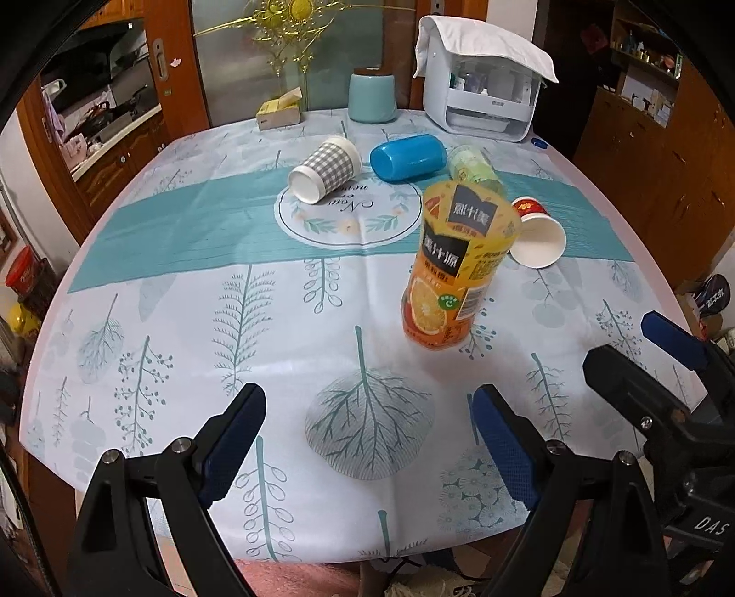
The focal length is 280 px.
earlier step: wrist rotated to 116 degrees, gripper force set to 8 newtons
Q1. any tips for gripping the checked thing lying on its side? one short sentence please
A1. squeeze it lightly around the side so the thin paper doesn't crumple.

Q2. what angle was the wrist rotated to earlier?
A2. 116 degrees

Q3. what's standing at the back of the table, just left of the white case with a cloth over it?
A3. a teal canister with a brown top

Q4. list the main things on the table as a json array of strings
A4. ["orange juice bottle", "grey and white checked cup", "blue cup", "pale green container", "red and white paper cup", "teal canister", "small yellow box", "white case with a cloth on top", "patterned tablecloth"]

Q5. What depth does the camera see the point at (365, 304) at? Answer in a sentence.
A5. That's 266 millimetres.

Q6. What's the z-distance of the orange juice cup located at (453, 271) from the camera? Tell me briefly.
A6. Around 161 millimetres.

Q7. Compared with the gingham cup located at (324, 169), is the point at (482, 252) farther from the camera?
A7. no

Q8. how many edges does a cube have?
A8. 12 edges

